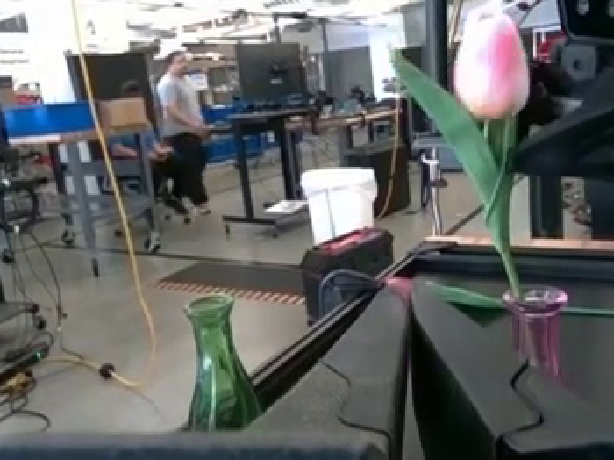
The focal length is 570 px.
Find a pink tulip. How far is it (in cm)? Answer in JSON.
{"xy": [493, 69], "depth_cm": 27.5}
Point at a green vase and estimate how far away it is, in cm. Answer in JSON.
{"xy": [223, 401], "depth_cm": 39.8}
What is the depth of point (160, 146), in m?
4.550
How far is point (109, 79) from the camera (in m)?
3.975
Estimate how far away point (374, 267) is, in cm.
271.7
